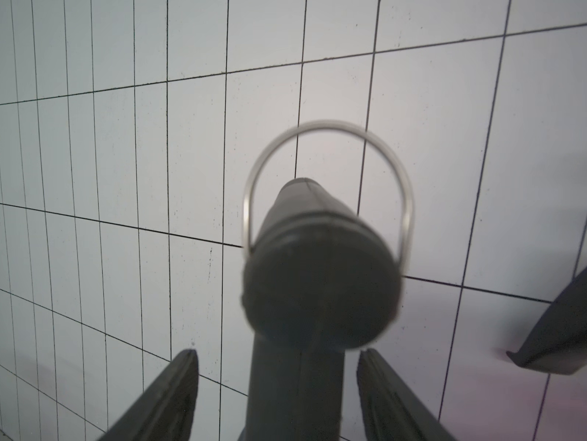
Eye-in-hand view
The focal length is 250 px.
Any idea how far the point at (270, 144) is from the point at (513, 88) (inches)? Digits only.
6.9

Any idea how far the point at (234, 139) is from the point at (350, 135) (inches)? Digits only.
4.4

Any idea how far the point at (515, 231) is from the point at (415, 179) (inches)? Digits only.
2.8

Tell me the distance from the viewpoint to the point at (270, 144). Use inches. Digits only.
9.1

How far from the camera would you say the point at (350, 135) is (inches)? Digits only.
8.1

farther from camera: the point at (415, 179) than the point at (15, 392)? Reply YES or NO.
NO

